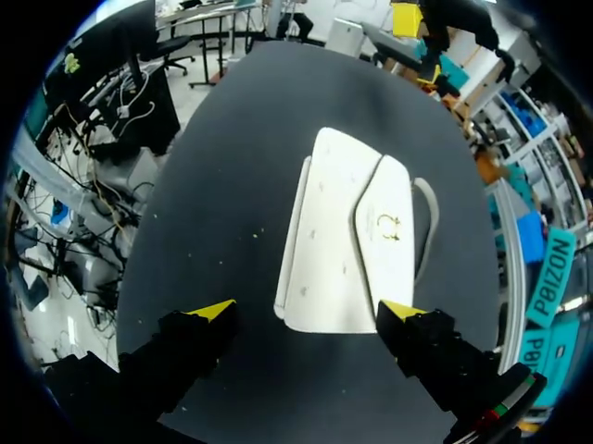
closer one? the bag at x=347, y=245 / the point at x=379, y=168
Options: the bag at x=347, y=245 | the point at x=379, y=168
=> the bag at x=347, y=245
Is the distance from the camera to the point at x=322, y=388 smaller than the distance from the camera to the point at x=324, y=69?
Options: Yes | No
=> Yes
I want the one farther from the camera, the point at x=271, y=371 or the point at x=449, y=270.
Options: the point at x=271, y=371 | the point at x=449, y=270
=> the point at x=449, y=270
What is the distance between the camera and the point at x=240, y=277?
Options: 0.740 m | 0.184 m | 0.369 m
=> 0.184 m
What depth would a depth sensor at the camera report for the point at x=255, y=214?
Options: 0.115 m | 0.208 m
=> 0.208 m
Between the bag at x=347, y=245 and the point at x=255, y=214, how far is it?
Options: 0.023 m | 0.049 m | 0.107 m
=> 0.107 m
